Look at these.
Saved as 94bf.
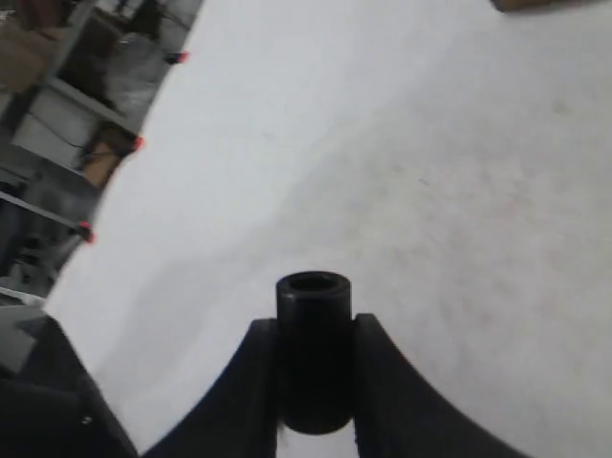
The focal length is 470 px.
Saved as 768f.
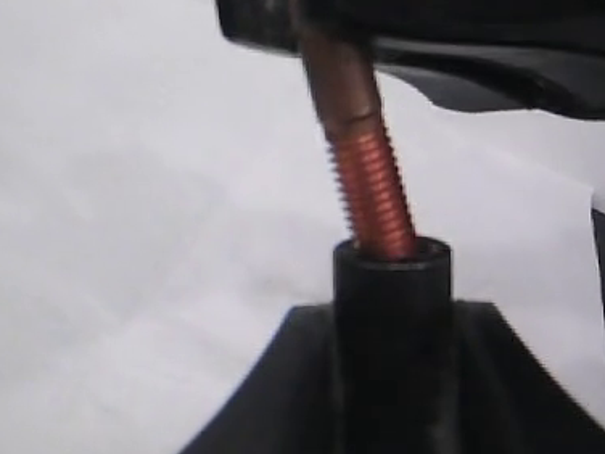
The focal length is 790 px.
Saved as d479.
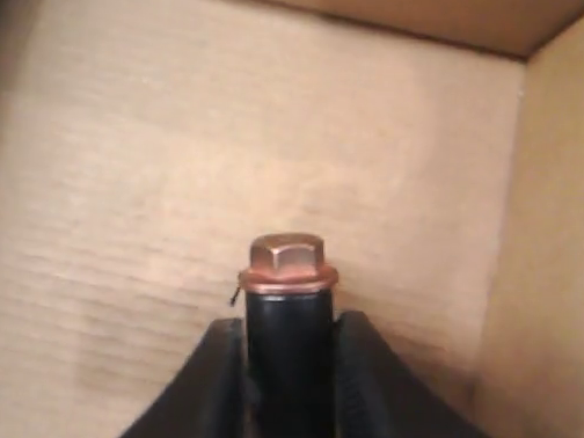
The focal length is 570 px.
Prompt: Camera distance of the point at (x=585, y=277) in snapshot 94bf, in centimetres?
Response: 21 centimetres.

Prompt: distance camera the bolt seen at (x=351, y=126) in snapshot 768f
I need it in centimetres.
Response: 11 centimetres.

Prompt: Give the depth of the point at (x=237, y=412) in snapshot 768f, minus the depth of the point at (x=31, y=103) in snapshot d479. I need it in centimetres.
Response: -5 centimetres.

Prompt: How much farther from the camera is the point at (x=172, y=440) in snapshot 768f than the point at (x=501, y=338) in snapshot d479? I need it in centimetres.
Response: 26 centimetres.

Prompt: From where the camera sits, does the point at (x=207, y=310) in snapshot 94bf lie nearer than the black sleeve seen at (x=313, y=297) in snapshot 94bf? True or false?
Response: False.

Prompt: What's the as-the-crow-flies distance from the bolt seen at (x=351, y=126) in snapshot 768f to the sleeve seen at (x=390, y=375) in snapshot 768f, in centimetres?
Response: 3 centimetres.

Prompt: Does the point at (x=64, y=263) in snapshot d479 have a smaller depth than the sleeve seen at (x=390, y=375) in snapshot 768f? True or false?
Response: False.

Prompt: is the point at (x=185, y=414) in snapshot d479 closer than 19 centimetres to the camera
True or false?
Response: True.

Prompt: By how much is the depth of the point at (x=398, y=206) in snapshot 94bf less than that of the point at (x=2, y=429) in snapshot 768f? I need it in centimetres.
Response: 8 centimetres.

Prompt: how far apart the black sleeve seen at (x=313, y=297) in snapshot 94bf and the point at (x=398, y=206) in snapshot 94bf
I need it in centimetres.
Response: 20 centimetres.

